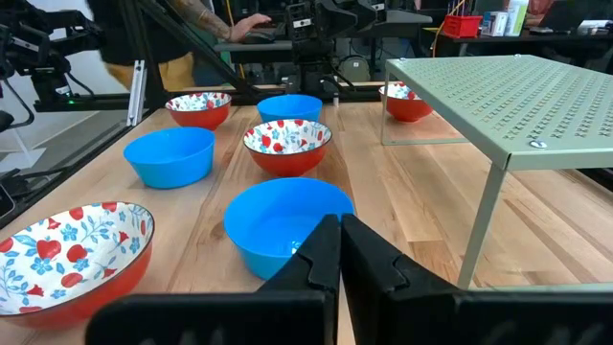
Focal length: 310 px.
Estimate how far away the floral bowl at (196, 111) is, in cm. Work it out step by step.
Actual size ~ 9.9 cm
Edge pixels: (170, 111), (228, 111)
Size in the image = 228 - 170 = 58 px
Distance from the camera = focal length * actual size / size in the image = 310 * 9.9 / 58 = 52.9 cm
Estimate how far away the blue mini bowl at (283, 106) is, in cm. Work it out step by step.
Actual size ~ 11.8 cm
Edge pixels: (258, 108), (321, 107)
Size in the image = sqrt((321 - 258)**2 + (108 - 107)**2) = 63 px
Distance from the camera = focal length * actual size / size in the image = 310 * 11.8 / 63 = 58.1 cm
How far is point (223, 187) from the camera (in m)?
0.416
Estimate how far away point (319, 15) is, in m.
0.509
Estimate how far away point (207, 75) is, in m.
0.853
